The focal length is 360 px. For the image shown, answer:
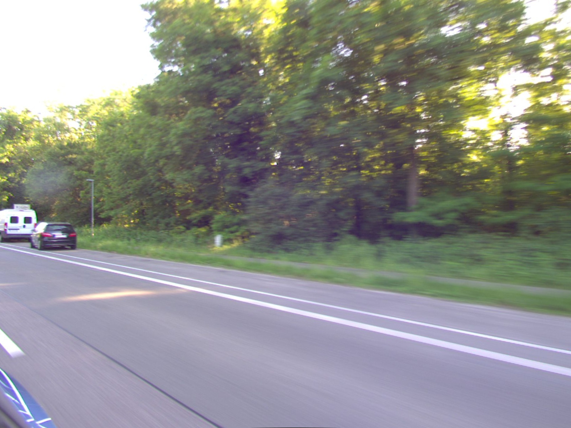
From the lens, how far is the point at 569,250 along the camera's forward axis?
1017cm

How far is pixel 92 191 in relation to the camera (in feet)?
107

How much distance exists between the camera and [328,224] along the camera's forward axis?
53.6 ft

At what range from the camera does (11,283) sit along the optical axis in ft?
29.4

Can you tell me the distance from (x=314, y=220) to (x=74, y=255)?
1210cm

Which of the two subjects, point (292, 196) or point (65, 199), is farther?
point (65, 199)

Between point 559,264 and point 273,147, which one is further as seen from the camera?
point 273,147

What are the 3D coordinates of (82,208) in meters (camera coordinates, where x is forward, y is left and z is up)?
(36.99, 20.65, 0.60)

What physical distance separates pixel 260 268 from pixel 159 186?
49.3 feet

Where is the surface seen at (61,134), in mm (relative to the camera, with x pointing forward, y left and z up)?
(47660, 29326, 10193)

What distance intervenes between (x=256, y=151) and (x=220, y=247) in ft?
18.9

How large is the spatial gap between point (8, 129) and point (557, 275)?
242 feet

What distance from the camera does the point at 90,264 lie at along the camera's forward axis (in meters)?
13.3

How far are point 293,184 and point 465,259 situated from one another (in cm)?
966

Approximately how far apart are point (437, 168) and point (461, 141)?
1564mm

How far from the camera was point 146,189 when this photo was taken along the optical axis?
2495 centimetres

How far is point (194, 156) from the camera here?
1982 centimetres

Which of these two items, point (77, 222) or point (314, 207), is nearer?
point (314, 207)

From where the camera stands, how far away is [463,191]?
14.5 metres

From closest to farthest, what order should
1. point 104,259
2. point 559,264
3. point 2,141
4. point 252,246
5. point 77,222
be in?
point 559,264 < point 104,259 < point 252,246 < point 77,222 < point 2,141

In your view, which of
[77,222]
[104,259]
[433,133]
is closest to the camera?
[433,133]

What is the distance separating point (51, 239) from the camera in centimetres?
1990

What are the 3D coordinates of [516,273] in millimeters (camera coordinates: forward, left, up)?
(9776, -6495, -1630)
